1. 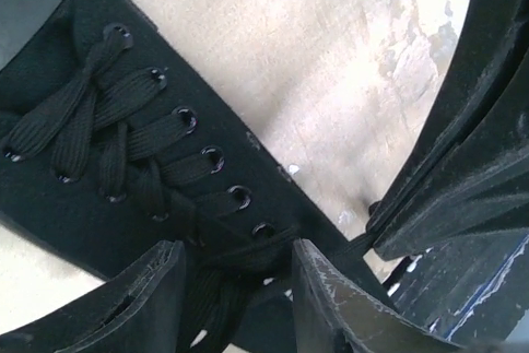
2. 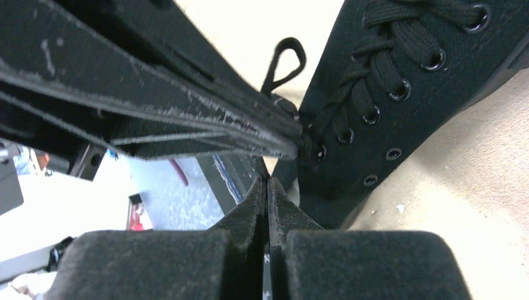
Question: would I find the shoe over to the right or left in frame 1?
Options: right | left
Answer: left

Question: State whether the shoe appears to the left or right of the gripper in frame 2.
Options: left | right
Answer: right

